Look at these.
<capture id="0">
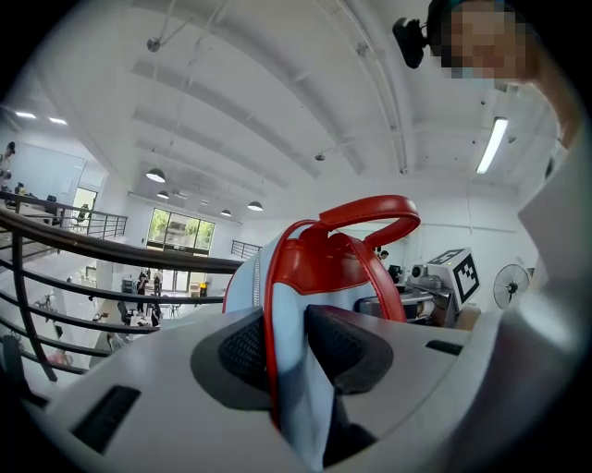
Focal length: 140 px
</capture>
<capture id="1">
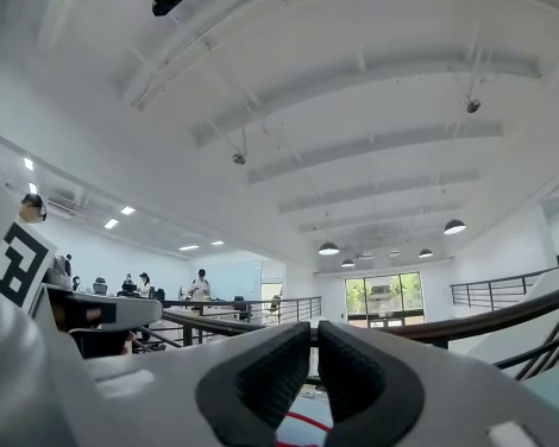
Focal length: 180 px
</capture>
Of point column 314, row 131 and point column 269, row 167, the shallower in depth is point column 314, row 131.
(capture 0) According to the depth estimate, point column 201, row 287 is 3.63 m from the camera.
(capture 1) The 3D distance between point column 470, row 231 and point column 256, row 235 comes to 3.36 m.
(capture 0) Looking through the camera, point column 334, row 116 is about 1.06 m away.
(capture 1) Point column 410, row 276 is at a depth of 3.22 m.
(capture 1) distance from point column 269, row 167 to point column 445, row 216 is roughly 2.99 m
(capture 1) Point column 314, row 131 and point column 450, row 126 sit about 1.30 m from each other.
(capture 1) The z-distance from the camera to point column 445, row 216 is 2.28 m.
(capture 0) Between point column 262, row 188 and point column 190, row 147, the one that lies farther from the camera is point column 262, row 188.
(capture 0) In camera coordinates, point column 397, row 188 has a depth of 1.58 m.
